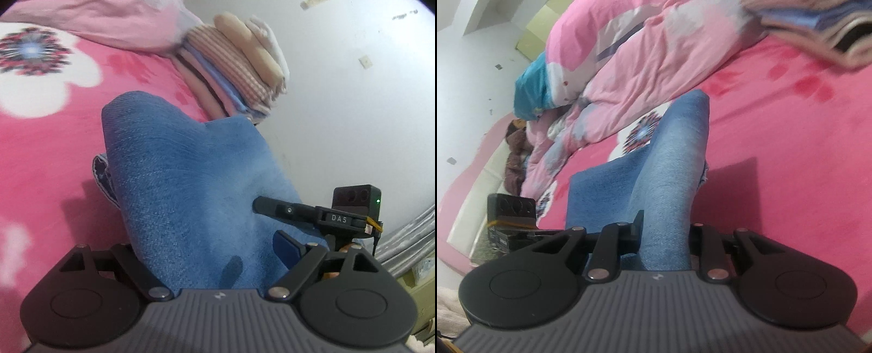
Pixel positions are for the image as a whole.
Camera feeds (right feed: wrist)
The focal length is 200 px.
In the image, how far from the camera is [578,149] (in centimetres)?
85.4

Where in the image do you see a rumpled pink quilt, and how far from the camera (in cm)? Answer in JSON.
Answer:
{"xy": [640, 54], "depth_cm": 50.9}

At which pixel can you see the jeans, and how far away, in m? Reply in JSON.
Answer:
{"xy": [670, 168], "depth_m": 0.113}

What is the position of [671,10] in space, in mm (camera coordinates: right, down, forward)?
(37, -417, 424)

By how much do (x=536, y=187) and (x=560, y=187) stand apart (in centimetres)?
22.6

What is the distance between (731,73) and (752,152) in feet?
0.78

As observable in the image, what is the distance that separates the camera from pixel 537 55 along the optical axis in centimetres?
184.7

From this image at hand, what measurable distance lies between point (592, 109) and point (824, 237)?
0.76 metres

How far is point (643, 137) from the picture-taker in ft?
1.58

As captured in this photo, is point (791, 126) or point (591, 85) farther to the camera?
point (591, 85)

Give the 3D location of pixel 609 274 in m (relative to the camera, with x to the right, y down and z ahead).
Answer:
(-0.015, 0.033, 0.055)

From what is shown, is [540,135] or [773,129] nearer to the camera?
[773,129]

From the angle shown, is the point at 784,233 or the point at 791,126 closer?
the point at 784,233

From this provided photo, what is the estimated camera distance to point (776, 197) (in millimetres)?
179

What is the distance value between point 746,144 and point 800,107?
0.10 m

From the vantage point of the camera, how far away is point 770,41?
34.4 cm

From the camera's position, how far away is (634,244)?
0.270 ft

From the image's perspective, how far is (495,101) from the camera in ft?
4.61

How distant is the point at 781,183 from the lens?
0.602 feet

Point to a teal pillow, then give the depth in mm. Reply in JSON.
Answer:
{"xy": [532, 89], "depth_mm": 766}
